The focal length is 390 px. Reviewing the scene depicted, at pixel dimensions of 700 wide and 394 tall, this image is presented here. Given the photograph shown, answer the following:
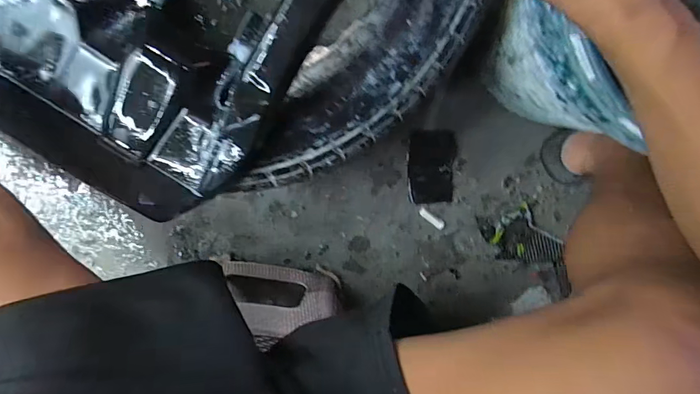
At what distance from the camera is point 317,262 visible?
0.646 meters

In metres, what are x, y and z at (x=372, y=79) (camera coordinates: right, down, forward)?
(0.022, -0.112, 0.364)

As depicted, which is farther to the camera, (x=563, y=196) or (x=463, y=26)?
(x=563, y=196)

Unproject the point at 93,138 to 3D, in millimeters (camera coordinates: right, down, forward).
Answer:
(-243, -55, 369)

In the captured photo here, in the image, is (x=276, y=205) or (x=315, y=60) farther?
(x=276, y=205)

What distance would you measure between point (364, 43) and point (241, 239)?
39.6 centimetres

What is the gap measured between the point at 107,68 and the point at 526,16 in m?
0.386

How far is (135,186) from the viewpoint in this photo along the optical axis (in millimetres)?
382

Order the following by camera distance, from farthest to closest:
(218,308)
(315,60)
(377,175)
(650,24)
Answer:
(377,175)
(218,308)
(315,60)
(650,24)

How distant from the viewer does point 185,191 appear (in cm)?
37.7

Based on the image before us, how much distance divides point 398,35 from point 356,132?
0.099m

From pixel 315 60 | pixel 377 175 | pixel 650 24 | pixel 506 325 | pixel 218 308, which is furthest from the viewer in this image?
pixel 377 175

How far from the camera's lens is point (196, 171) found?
36.3 cm

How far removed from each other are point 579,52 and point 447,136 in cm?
31.7

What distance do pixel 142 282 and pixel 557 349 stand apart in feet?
1.404

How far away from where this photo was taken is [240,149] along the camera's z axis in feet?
1.161

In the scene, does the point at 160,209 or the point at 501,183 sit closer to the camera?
the point at 160,209

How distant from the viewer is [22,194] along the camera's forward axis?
0.600 metres

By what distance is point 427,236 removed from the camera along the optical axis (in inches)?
25.10

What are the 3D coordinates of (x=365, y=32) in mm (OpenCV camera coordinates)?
(15, -160, 374)

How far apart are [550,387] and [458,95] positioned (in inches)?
16.17

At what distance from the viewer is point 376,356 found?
36.2 centimetres

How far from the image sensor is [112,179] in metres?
0.386
